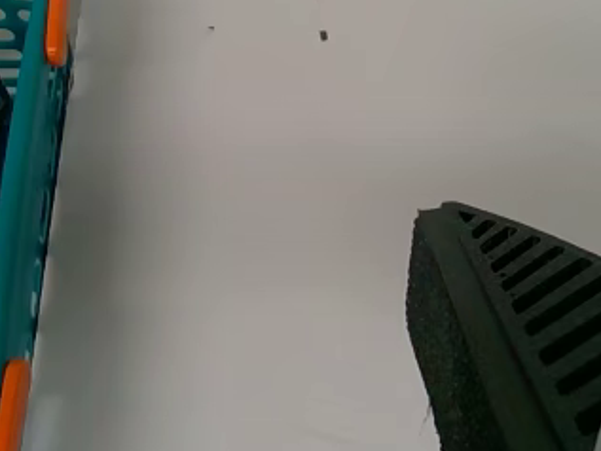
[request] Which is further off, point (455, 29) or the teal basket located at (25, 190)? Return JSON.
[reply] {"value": "point (455, 29)"}
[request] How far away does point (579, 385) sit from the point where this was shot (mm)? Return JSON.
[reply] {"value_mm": 86}
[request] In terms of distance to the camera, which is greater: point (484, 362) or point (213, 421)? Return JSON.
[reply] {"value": "point (213, 421)"}
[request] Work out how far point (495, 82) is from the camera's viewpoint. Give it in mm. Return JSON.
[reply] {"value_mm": 370}
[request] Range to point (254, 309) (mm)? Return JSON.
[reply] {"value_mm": 323}
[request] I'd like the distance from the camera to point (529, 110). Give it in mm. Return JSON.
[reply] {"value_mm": 364}
